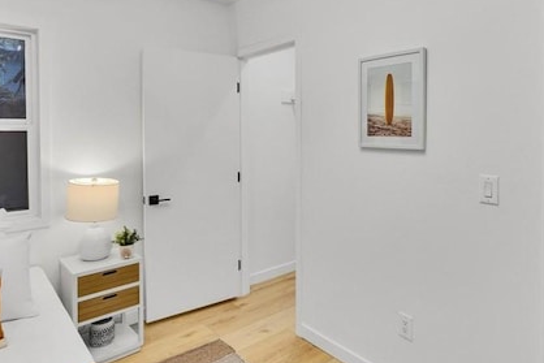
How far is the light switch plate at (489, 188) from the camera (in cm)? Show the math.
Edge pixels: (490, 174), (489, 204)
Physical size ≈ 13.2 cm
Size in the image = √((490 - 489)² + (204 - 174)²) = 30 px
Focal length ≈ 390 px
Distance = focal length × physical size / size in the image = 390 × 13.2 / 30 = 171.6 cm
